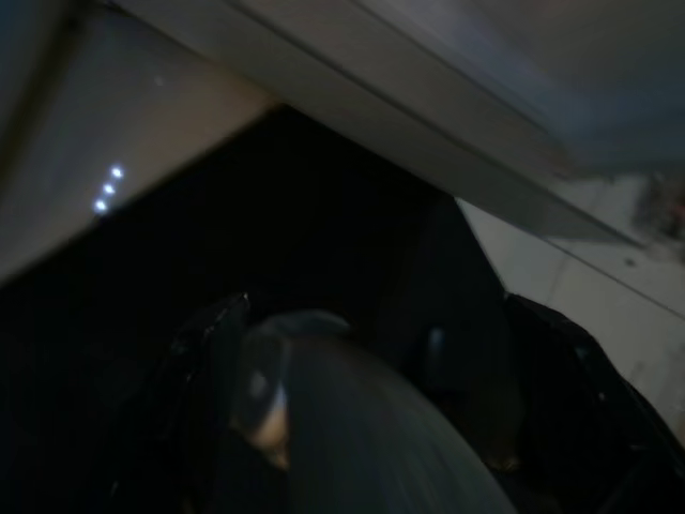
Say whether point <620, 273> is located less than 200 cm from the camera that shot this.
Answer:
Yes.
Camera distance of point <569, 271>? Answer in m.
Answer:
The z-distance from the camera to point <569, 271> is 0.884 m.
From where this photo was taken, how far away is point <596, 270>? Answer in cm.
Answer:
The range from the camera to point <596, 270> is 91.0 cm.
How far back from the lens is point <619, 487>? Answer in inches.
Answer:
The z-distance from the camera to point <619, 487> is 2.5 in.
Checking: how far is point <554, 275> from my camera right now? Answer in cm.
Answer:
The distance from the camera to point <554, 275> is 86.9 cm.
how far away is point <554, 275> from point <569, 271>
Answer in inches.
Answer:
From point <569, 271> to point <554, 275> it is 1.7 in.
